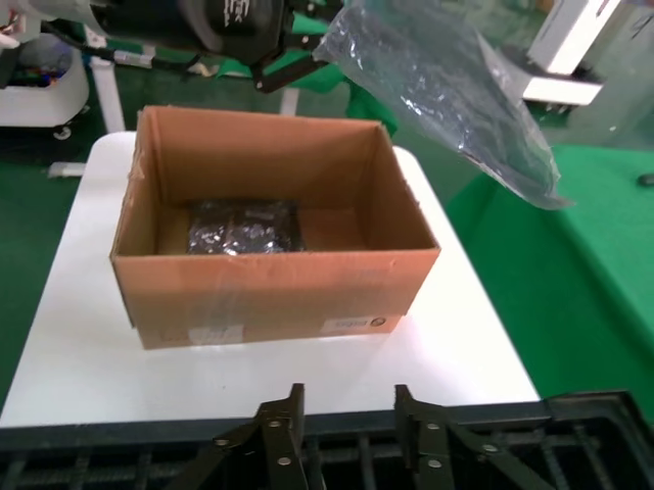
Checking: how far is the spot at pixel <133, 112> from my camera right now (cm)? 202.5 centimetres
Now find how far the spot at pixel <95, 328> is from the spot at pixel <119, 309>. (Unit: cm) 3.2 centimetres
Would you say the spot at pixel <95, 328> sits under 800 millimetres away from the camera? Yes
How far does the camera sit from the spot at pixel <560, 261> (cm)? 82.4 centimetres
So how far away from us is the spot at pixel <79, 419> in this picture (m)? 0.390 metres
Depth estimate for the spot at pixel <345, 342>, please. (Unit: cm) 50.6 centimetres
